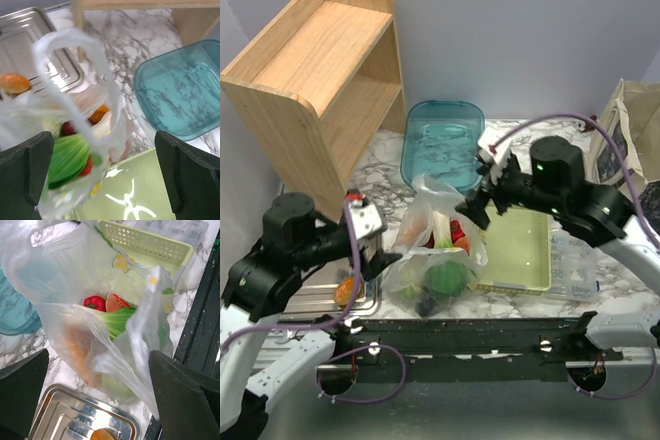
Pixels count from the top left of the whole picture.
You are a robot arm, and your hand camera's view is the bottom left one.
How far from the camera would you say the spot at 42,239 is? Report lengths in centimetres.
67.0 cm
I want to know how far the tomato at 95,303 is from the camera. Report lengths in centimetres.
44.3 cm
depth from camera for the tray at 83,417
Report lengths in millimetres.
435 mm
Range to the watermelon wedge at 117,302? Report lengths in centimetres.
42.6 cm
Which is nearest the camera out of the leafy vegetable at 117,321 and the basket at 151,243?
The leafy vegetable
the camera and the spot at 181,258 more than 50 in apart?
No
